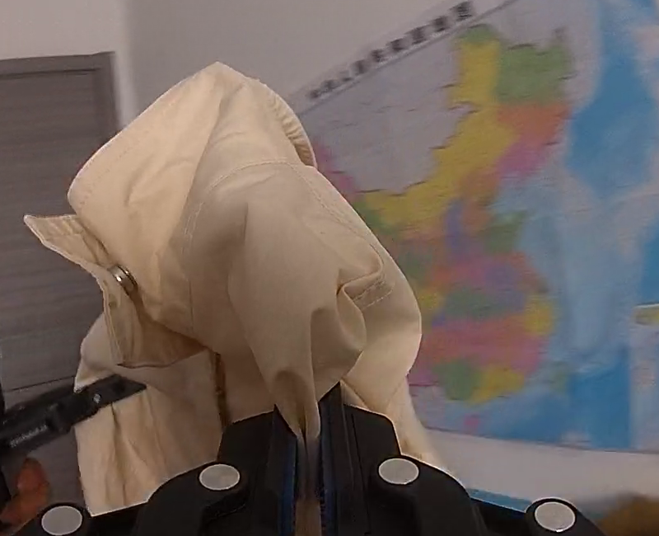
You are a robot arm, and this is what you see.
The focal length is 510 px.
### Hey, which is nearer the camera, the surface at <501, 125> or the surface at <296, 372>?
surface at <296, 372>

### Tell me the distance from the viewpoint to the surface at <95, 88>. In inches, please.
63.7

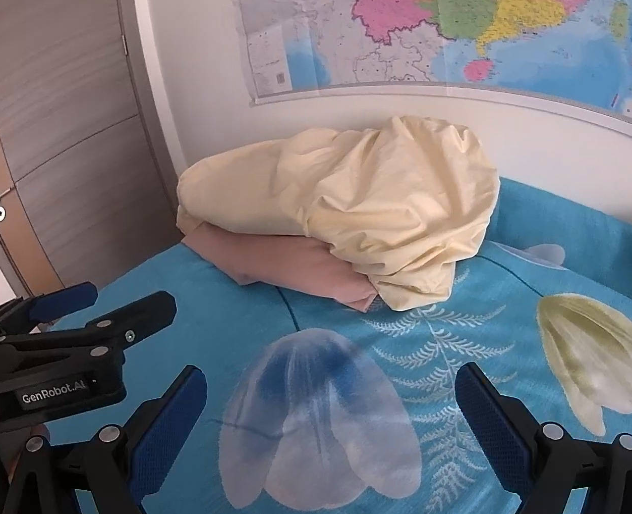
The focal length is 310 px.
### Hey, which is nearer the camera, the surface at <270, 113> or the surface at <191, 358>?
surface at <191, 358>

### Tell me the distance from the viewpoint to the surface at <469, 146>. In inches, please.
10.3

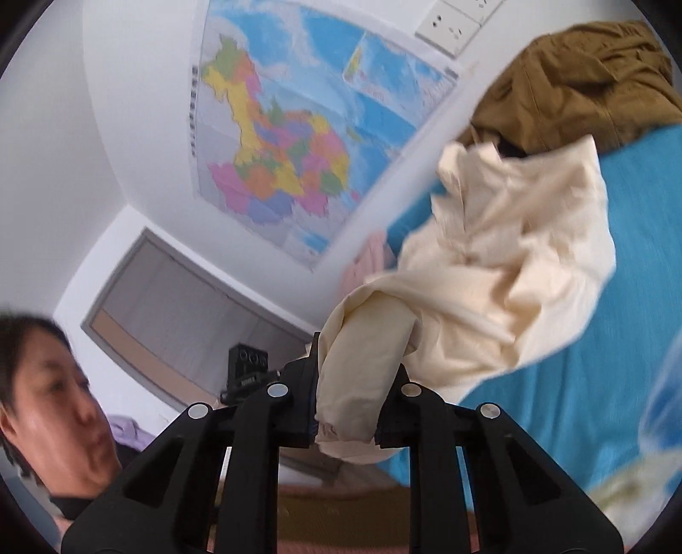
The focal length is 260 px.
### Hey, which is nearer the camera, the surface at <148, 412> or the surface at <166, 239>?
surface at <148, 412>

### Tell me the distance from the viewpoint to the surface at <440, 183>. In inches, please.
22.4

